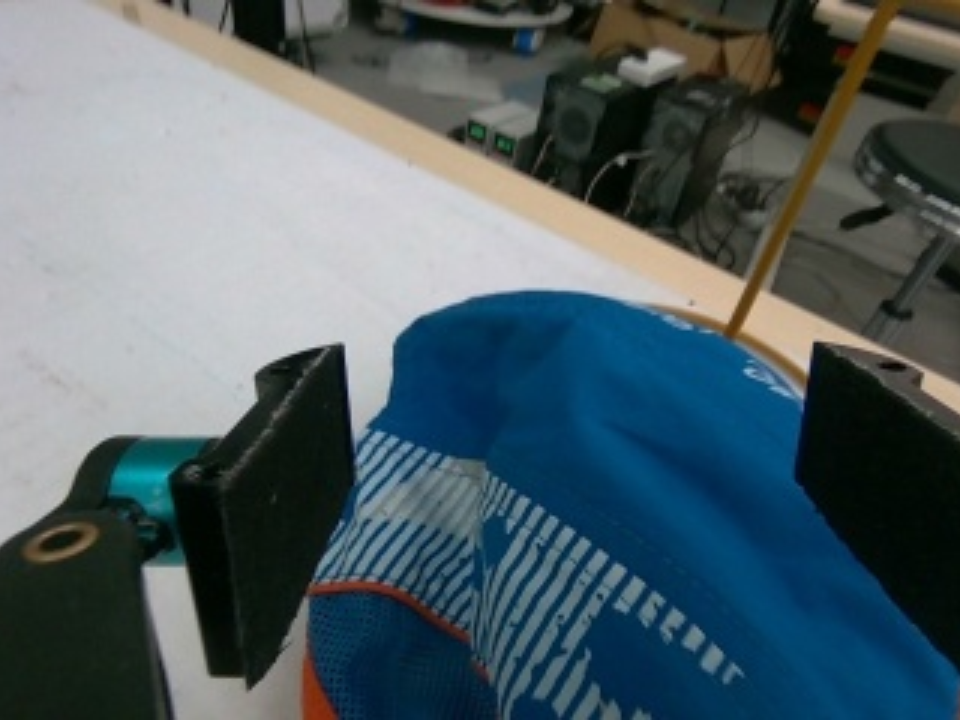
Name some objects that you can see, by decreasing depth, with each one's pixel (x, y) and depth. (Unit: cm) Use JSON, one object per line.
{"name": "cardboard box", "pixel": [748, 58], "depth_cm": 228.5}
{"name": "white power adapter", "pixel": [661, 64], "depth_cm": 156.2}
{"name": "black speaker", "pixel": [694, 124], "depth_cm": 154.9}
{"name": "black speaker", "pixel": [589, 115], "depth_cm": 146.8}
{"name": "wooden stick", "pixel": [871, 40], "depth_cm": 18.0}
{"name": "blue fabric bag", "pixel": [562, 505], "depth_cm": 12.7}

